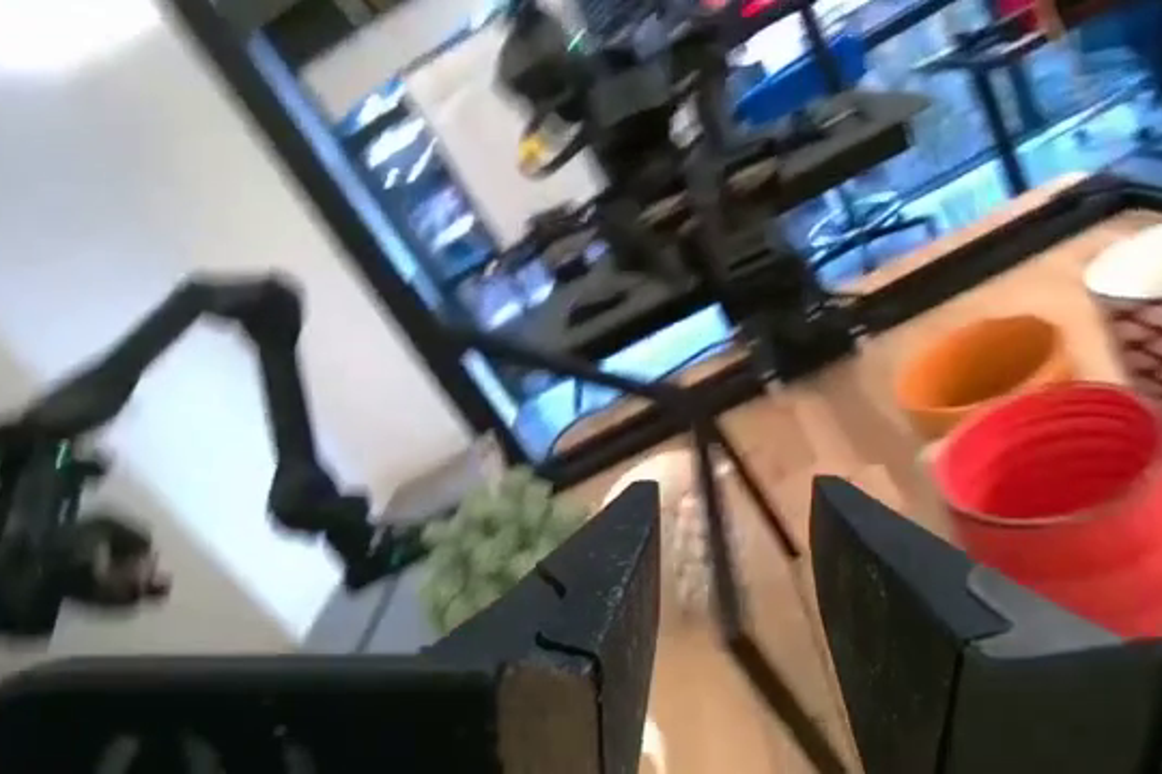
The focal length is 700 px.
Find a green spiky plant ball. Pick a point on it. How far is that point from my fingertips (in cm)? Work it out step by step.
Where the fingertips would meet: at (736, 507), depth: about 10.9 cm
Green spiky plant ball: at (511, 525), depth: about 53.0 cm
Ahead = object depth - fingertip depth = 53.0 - 10.9 = 42.1 cm
Right of the fingertips: about -13.0 cm
Down from the fingertips: about 8.6 cm
Straight-line distance = sqrt(ahead^2 + right^2 + down^2) = sqrt(42.1^2 + (-13.0)^2 + 8.6^2) = 44.9 cm
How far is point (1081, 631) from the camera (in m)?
0.062
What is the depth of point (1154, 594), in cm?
25.1
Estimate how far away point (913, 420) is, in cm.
36.1
